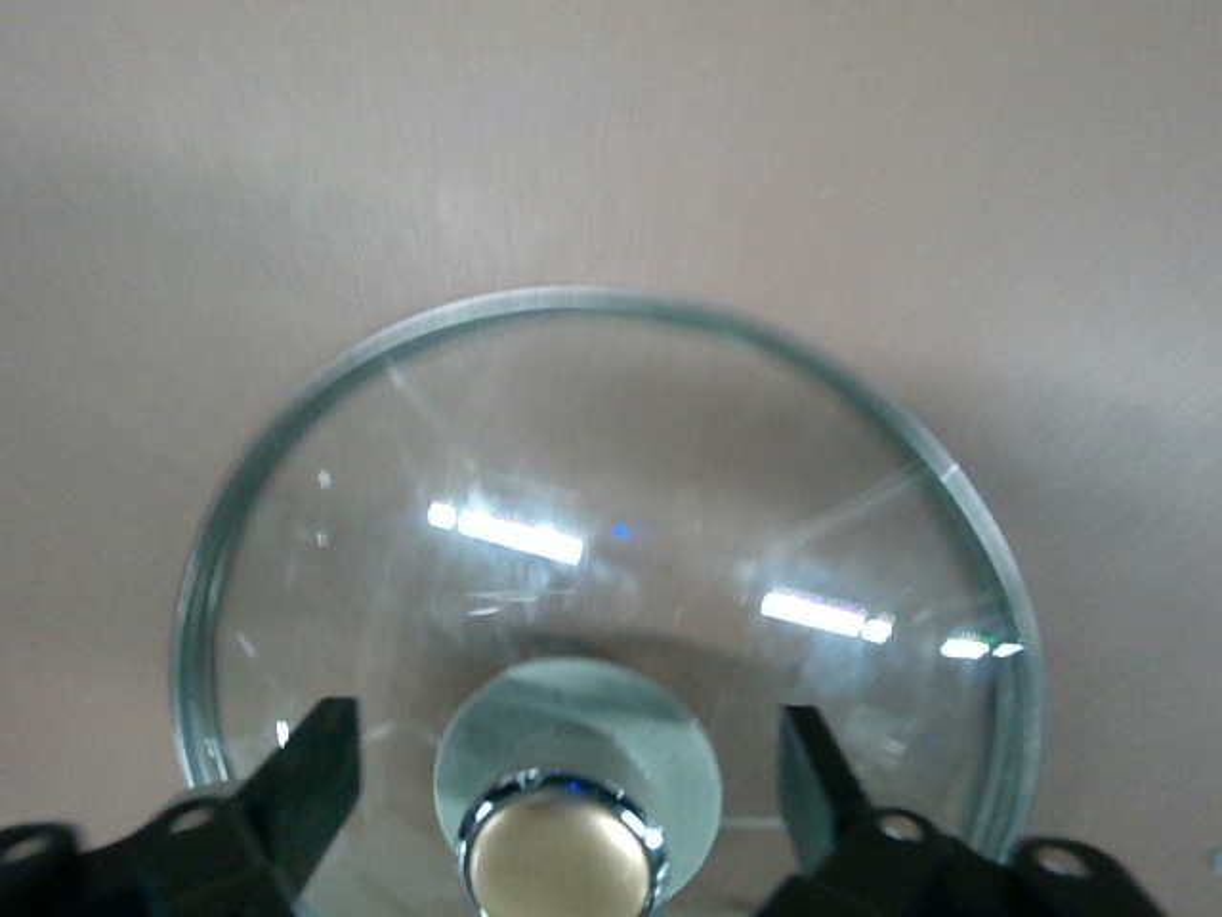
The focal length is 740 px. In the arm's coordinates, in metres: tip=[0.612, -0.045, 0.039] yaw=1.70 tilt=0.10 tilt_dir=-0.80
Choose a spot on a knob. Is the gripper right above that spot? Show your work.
Knob: at (564, 851)
Where the gripper would land: (570, 746)
Offset right in the image ~ 0.000 m
Offset up in the image ~ -0.015 m
Image right, in the arm's axes = (cos(yaw), sin(yaw)) = (cos(1.70), sin(1.70)) = (-0.129, 0.992)
Image up, in the arm's axes = (-sin(yaw), cos(yaw)) = (-0.992, -0.129)
Move = offset right * image right + offset up * image up = 0.000 * (-0.129, 0.992) + (-0.015) * (-0.992, -0.129) = (0.015, 0.002) m
New position = tip + move = (0.612, -0.045) + (0.015, 0.002) = (0.627, -0.043) m
Distance to move = sqrt(0.015**2 + 0.002**2) = 0.015 m
Lined up (within 0.02 m)? 0.015 < 0.02, so yes
